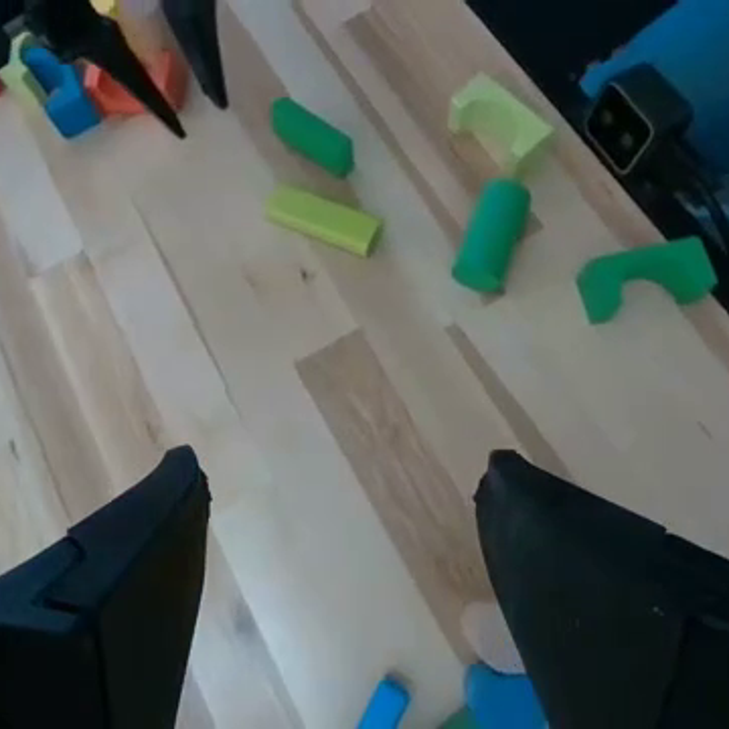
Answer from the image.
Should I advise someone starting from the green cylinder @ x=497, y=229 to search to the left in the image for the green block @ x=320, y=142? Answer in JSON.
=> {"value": "yes"}
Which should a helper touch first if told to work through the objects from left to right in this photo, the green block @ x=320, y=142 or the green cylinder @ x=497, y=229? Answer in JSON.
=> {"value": "the green block"}
